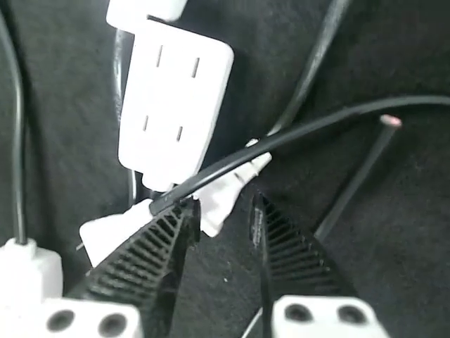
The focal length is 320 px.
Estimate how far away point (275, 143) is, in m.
0.105
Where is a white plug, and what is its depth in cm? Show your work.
Location: (125, 14)
Edge pixels: (106, 16), (179, 16)
Size in the image = 179 - 106 = 73 px
Real size ~ 2.3 cm
Distance = focal length * real size / size in the image = 320 * 2.3 / 73 = 10.1 cm
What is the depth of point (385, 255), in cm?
12.6
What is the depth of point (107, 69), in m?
0.121
